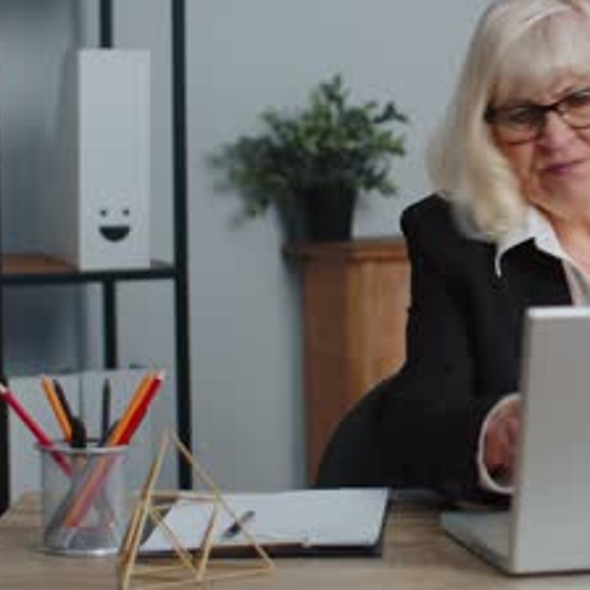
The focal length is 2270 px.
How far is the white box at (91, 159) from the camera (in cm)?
375.2
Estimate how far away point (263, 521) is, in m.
2.266
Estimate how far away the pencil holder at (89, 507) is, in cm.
219.3
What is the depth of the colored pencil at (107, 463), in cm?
220.5
